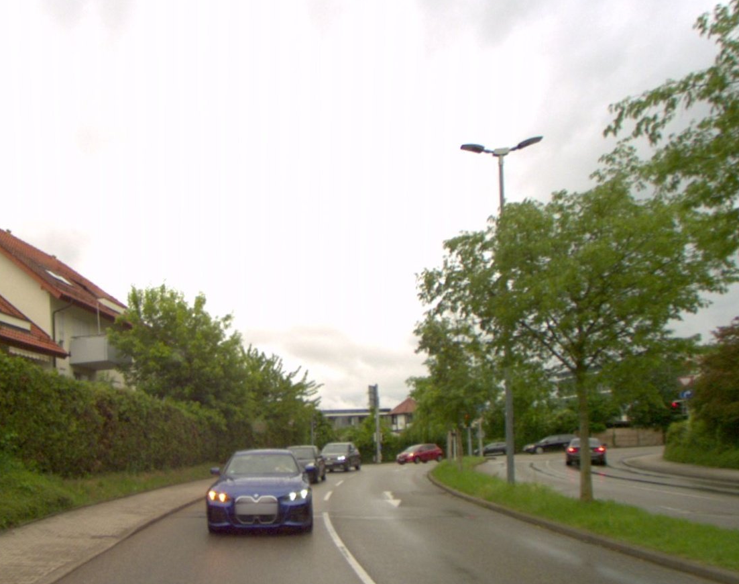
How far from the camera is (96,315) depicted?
30925 millimetres

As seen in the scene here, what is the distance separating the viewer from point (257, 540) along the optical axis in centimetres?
973

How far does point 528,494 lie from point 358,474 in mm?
16872

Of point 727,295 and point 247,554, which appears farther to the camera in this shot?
point 727,295

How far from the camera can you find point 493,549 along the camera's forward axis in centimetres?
932

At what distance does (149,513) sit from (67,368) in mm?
17444

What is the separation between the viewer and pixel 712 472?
86.6ft

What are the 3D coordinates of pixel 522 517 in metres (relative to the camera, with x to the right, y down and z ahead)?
(2.88, 4.31, 12.25)

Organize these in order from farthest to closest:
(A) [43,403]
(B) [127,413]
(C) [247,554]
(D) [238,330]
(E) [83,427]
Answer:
(D) [238,330] → (B) [127,413] → (E) [83,427] → (A) [43,403] → (C) [247,554]

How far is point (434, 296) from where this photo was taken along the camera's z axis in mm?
13766

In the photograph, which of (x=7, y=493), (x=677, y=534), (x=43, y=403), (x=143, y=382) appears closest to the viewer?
(x=677, y=534)

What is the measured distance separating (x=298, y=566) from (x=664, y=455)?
113 ft

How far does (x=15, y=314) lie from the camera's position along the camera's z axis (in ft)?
84.5

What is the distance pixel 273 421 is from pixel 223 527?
29.3m

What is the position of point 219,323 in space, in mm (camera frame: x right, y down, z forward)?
(-7223, 1263, 29168)

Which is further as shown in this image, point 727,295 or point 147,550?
point 727,295

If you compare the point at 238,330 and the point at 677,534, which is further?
the point at 238,330

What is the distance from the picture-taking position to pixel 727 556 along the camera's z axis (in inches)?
318

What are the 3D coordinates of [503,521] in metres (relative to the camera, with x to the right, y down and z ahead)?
(2.64, 4.53, 12.61)

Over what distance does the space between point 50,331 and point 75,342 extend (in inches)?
64.6

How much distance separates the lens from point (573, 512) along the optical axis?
11.4 meters

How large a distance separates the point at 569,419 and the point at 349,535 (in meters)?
58.0

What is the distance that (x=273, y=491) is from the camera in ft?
34.1
